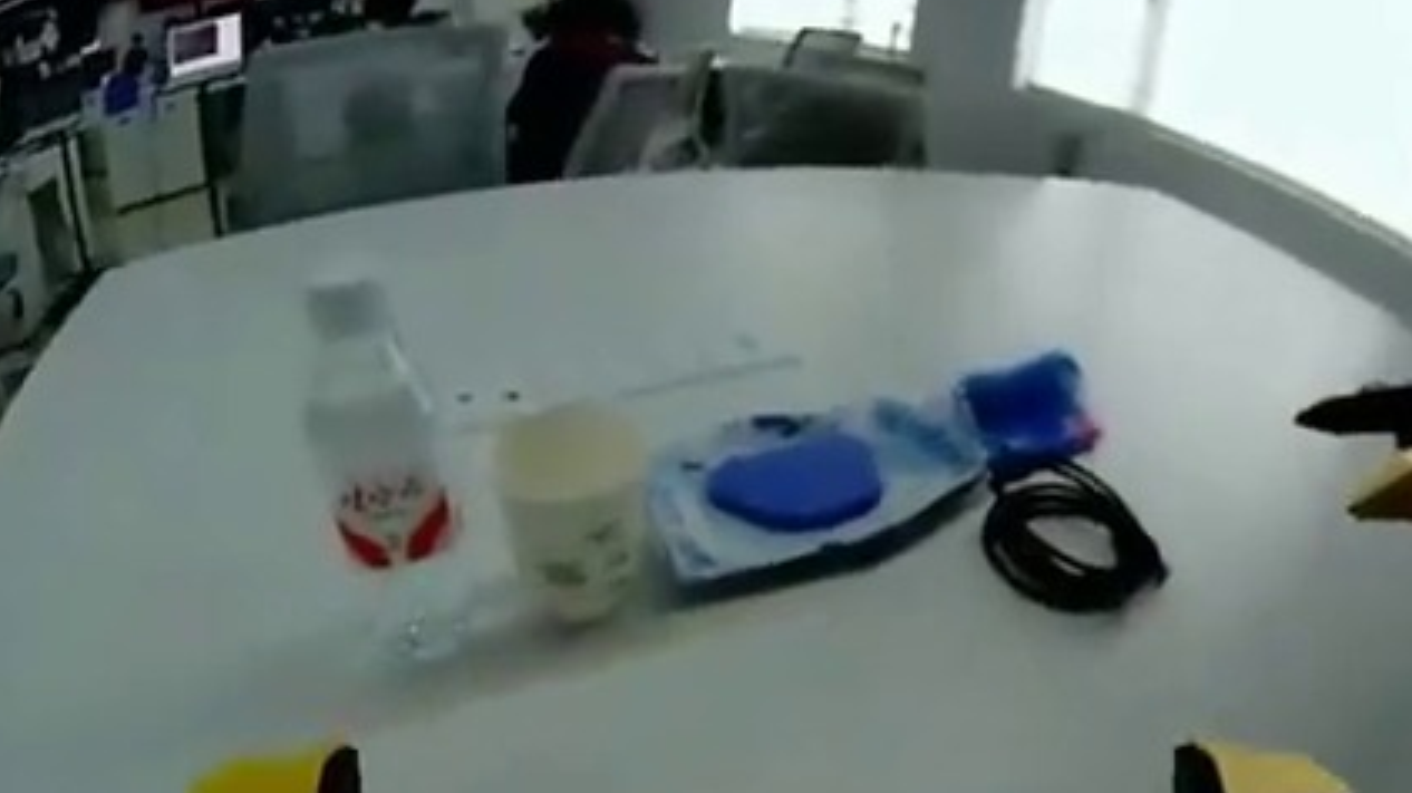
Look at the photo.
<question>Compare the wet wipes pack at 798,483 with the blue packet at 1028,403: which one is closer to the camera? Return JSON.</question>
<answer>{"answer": "wet wipes pack"}</answer>
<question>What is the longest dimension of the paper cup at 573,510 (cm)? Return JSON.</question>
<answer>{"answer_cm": 10.4}</answer>
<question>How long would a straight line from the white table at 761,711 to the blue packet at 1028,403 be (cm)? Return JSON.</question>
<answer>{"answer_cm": 31.0}</answer>
